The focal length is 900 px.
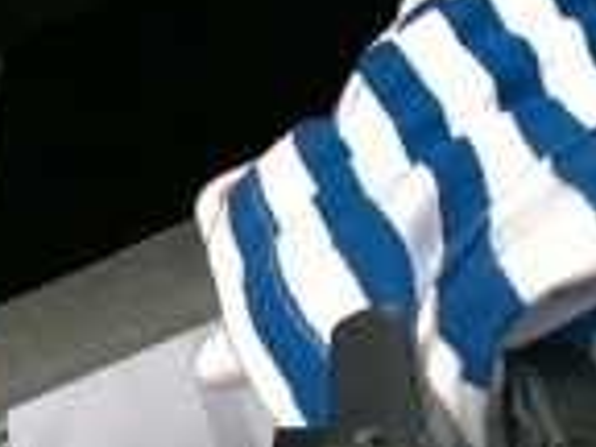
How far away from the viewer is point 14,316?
144.4 cm

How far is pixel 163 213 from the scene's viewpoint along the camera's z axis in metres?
1.195

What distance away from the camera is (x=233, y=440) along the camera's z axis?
382 millimetres

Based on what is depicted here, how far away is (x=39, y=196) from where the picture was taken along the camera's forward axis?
1.135 m

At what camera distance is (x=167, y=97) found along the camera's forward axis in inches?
41.29

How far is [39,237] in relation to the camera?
1.191 metres

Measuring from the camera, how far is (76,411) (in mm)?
414

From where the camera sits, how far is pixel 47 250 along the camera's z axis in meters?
1.211

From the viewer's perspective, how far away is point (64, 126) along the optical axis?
1.063 m
